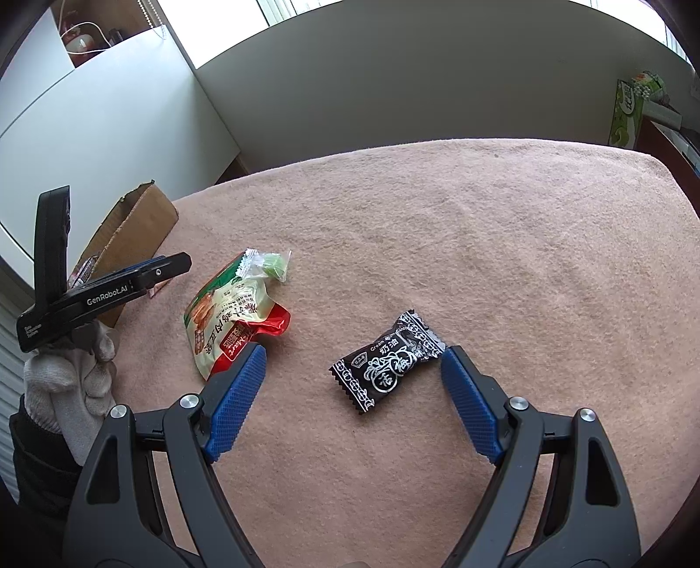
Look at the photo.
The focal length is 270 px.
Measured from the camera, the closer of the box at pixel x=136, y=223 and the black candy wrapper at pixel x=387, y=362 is the black candy wrapper.
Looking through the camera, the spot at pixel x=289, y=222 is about 20 centimetres away.
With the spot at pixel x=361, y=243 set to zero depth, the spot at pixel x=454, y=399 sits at -8 centimetres.
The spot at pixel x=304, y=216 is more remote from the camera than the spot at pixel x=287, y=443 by 9 centimetres.
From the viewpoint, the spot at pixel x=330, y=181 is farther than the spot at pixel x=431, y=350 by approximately 10 centimetres.
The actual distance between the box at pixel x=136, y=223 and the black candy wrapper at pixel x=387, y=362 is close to 31 centimetres.
